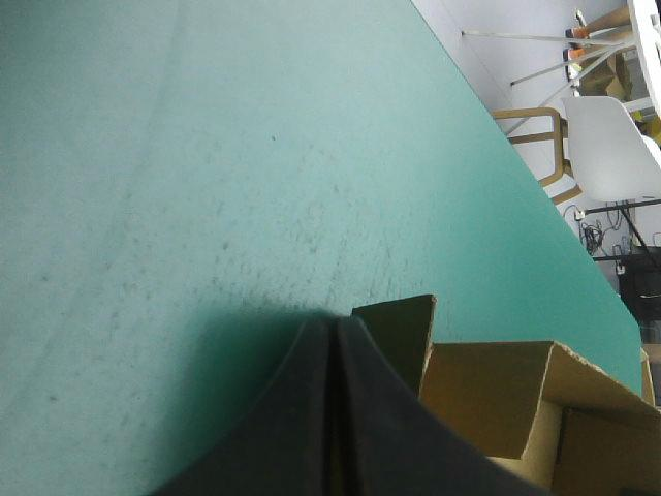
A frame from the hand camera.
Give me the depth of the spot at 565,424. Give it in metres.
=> Depth: 0.553 metres.
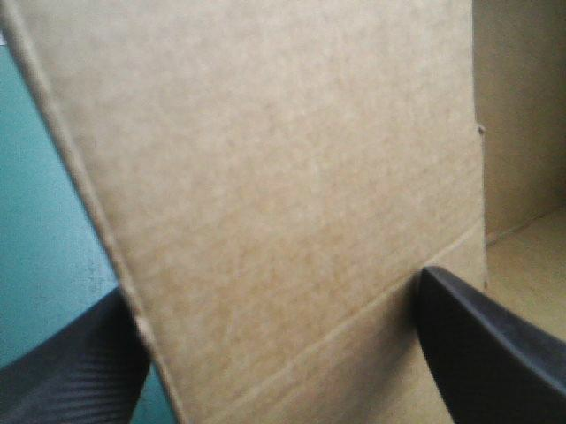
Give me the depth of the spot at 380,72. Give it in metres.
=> Depth: 0.101 metres.
